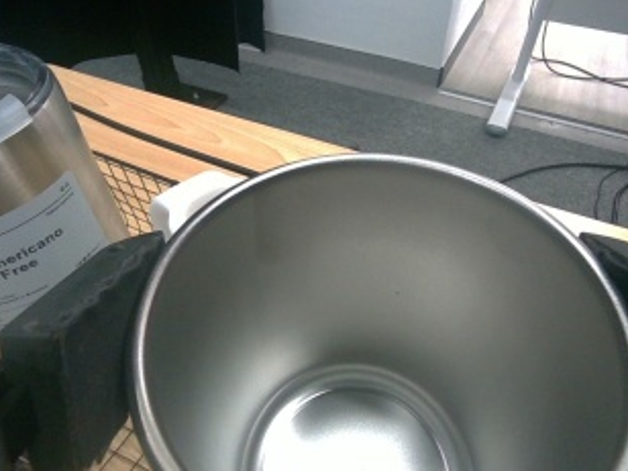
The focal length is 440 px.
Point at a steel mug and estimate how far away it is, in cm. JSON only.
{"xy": [388, 319], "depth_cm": 11.1}
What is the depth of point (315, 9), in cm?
176.0
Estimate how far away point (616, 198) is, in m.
1.316
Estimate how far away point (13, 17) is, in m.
1.011
